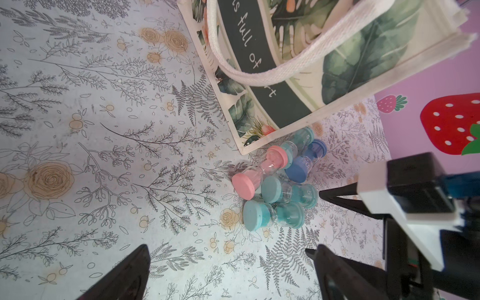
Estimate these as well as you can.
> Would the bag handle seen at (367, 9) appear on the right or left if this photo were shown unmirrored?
Right.
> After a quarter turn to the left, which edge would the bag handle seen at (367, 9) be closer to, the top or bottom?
Top.
